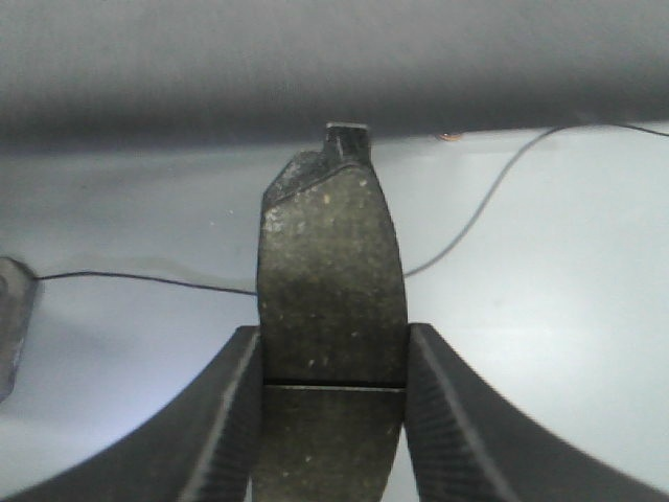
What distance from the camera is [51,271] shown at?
123.8 centimetres

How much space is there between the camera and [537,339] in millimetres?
1109

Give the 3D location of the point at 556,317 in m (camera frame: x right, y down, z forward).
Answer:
(0.481, 0.180, 1.132)

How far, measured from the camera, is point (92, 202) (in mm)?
1329

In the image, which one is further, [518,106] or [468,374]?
[518,106]

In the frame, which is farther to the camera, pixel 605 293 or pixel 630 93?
pixel 605 293

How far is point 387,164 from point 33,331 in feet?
3.027

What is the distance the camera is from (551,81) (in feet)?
1.426

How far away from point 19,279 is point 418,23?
1.158 m

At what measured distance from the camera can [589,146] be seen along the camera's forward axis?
1.356 m

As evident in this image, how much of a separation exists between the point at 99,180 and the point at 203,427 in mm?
1425

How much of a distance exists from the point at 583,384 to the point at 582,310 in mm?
163

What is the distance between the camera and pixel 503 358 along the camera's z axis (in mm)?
1092

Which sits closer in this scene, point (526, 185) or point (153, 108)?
point (153, 108)

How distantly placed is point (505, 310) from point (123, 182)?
3.265 ft

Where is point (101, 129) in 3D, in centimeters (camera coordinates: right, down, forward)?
(-17.5, -7.9, 39.3)

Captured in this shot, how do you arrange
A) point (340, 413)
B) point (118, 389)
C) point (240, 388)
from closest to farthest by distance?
1. point (240, 388)
2. point (340, 413)
3. point (118, 389)

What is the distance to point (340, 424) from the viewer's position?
121 millimetres

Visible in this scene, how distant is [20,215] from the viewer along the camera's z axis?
132.0cm

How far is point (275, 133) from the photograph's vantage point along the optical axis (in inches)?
15.70

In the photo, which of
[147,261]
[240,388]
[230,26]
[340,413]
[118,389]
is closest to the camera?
[240,388]

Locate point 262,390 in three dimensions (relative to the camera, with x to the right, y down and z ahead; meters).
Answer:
(-0.016, 0.036, 0.119)

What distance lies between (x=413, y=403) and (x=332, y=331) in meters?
0.024
